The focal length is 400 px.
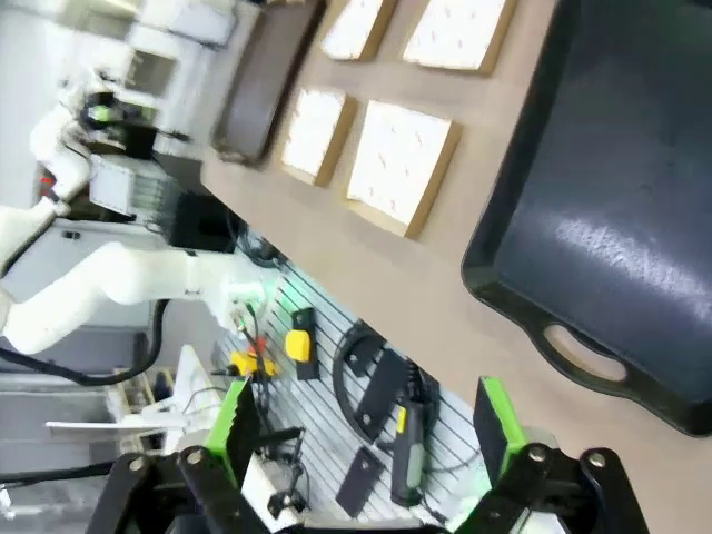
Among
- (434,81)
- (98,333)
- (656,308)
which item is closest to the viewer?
(656,308)

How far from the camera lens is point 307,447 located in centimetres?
81.2

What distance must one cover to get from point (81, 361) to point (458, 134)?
4655 mm

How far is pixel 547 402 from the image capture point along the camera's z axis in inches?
13.24

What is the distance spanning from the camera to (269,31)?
791 millimetres

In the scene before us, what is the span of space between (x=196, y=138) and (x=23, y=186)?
1824 mm

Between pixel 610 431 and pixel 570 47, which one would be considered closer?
pixel 610 431

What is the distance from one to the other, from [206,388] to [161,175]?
1.205 metres

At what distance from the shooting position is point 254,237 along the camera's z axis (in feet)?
3.204

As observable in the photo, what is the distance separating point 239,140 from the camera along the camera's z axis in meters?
0.824

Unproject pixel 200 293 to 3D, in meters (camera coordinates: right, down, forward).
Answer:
(-0.359, 0.035, 0.881)

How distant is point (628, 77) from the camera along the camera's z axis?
278mm

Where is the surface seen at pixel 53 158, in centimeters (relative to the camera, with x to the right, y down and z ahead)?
(-66.9, -26.3, 68.5)

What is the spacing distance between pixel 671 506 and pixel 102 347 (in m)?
4.935

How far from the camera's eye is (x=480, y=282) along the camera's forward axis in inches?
14.80

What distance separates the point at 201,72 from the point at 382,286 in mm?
4001

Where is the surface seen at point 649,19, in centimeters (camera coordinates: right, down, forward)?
(27.9, -24.6, 25.2)

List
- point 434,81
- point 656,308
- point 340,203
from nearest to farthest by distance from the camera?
point 656,308 < point 434,81 < point 340,203

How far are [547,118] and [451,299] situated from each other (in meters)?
0.214

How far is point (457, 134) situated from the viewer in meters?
0.423

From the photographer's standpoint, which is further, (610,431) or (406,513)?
(406,513)

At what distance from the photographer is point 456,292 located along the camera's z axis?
16.49 inches

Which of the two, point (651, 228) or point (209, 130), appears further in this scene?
point (209, 130)
